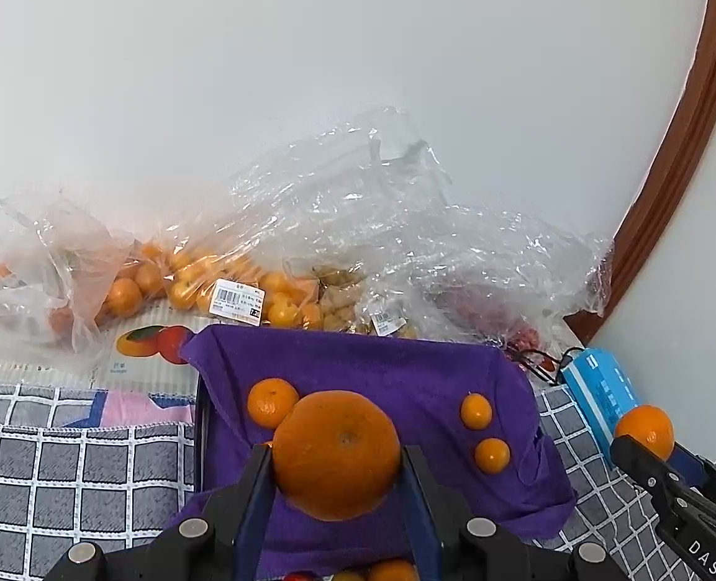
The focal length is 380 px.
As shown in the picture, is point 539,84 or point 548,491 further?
point 539,84

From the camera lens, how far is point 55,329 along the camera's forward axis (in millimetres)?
256

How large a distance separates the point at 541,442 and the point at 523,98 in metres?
0.406

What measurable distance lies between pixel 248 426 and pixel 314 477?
0.209m

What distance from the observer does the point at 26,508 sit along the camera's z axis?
0.160m

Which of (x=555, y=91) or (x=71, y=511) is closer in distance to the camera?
(x=71, y=511)

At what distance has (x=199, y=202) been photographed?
1.215 feet

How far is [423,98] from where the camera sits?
15.47 inches

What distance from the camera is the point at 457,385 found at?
39.6 centimetres

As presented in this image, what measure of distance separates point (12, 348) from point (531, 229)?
505mm

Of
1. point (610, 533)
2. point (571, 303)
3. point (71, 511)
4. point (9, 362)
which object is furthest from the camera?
point (571, 303)

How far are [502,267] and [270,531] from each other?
0.324 meters

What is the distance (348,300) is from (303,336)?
0.075 m

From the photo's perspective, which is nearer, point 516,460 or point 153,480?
point 153,480

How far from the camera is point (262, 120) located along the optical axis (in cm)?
36.7

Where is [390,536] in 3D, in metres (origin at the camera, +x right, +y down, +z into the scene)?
(0.027, 0.181, 0.241)

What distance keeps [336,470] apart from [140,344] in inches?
11.75

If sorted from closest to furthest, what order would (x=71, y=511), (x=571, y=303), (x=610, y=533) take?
(x=71, y=511) → (x=610, y=533) → (x=571, y=303)

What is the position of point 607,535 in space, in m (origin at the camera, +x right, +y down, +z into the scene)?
(0.273, 0.240, 0.275)

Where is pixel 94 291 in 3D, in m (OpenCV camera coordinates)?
(-0.215, -0.008, 0.261)

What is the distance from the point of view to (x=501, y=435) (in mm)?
356

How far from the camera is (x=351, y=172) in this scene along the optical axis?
1.168 ft

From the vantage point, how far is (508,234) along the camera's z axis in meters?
0.333
